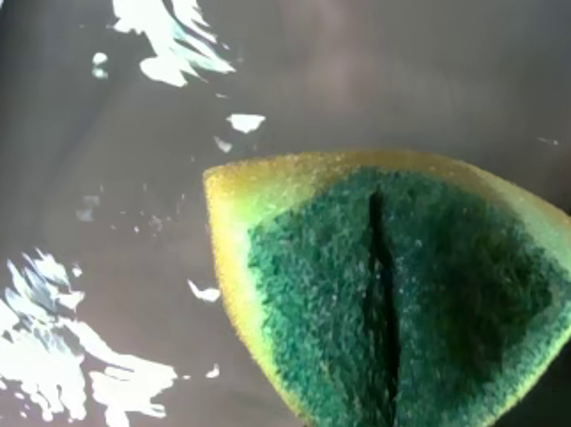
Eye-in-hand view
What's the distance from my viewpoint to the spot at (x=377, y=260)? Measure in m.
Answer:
approx. 0.07m
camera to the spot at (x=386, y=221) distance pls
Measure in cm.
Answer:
approx. 7cm
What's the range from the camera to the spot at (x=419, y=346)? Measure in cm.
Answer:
approx. 7cm
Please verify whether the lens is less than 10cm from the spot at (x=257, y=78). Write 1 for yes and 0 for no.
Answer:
0
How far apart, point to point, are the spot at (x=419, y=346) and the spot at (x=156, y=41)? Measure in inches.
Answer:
approx. 5in
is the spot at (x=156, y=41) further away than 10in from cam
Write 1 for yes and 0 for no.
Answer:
0
